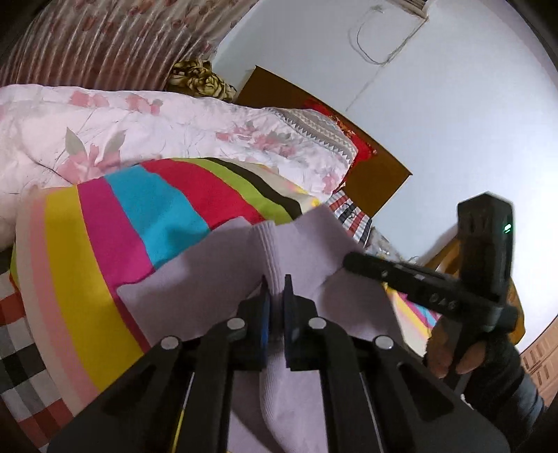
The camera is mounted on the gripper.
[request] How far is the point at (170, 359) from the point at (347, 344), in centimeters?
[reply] 6.2 centimeters
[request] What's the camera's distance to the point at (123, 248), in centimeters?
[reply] 14.1 centimeters
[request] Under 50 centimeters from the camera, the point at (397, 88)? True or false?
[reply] false
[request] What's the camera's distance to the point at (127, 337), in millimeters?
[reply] 102 millimeters
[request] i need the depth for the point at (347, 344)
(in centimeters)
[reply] 6.6 centimeters
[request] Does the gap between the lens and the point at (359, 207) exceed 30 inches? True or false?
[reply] true
